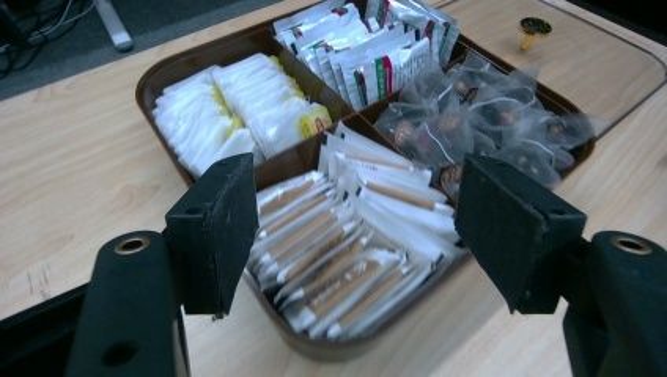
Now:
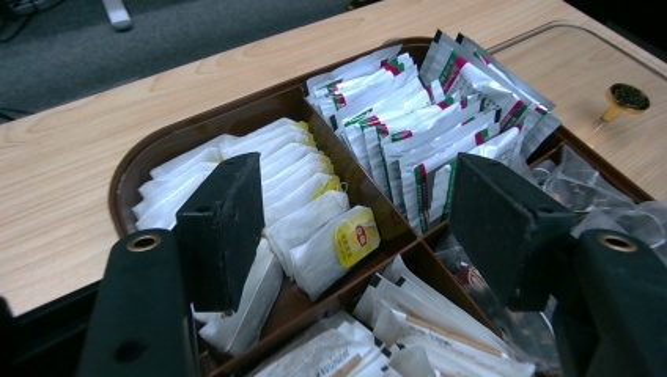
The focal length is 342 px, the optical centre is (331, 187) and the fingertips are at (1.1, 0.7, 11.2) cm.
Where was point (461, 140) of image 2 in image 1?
[389, 52]
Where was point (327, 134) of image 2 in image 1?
[293, 63]
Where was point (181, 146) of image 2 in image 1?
[183, 74]
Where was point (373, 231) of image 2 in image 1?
[328, 122]
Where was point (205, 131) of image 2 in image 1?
[199, 63]
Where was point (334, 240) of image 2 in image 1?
[298, 127]
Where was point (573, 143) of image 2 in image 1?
[475, 48]
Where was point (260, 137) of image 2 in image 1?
[241, 66]
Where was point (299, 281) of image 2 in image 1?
[272, 153]
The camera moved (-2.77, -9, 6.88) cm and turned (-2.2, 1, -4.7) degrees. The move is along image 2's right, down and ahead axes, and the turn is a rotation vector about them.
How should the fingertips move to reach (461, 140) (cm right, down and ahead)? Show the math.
Match in image 1: (389, 52)
Lens distortion: small
Without the rotation = (389, 52) rotated by (2.2, -1, 4.7) degrees = (395, 42)
Disparity in y = 42 - 140 = -98 px
Pixels from centre = 42 - 187 = -145 px
Depth = (focal length * move down - pixels from centre * move ahead) / disparity = (342 * (-9) - (-145) * 6.88) / (-98) = (-3078 - (-997.6)) / (-98) = -2080.4 / (-98) = 21.2 cm
Right of the camera = (x - centre x) * depth / focal length = (461 - 331) * 21.2 / 342 = 8.1 cm
Down from the camera = (y - centre y) * depth / focal length = (140 - 187) * 21.2 / 342 = -2.9 cm
From the fingertips = (right, down, depth) - fingertips = (8.1, -2.9, 21.2) - (1.1, 0.7, 11.2) = (7.0, -3.6, 10.0) cm
Between the fingers? no
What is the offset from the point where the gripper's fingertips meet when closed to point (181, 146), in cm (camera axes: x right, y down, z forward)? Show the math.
Match in image 1: (183, 74)
Lens distortion: small
Without the rotation = (183, 74) rotated by (2.2, -1, 4.7) degrees = (184, 46)
Disparity in y = 46 - 146 = -100 px
Pixels from centre = 46 - 187 = -141 px
Depth = (focal length * move down - pixels from centre * move ahead) / disparity = (342 * (-9) - (-141) * 6.88) / (-100) = (-3078 - (-970.08)) / (-100) = -2107.92 / (-100) = 21.1 cm
Right of the camera = (x - centre x) * depth / focal length = (181 - 331) * 21.1 / 342 = -9.3 cm
Down from the camera = (y - centre y) * depth / focal length = (146 - 187) * 21.1 / 342 = -2.5 cm
From the fingertips = (right, down, depth) - fingertips = (-9.3, -2.5, 21.1) - (1.1, 0.7, 11.2) = (-10.4, -3.2, 9.9) cm
Between the fingers? no
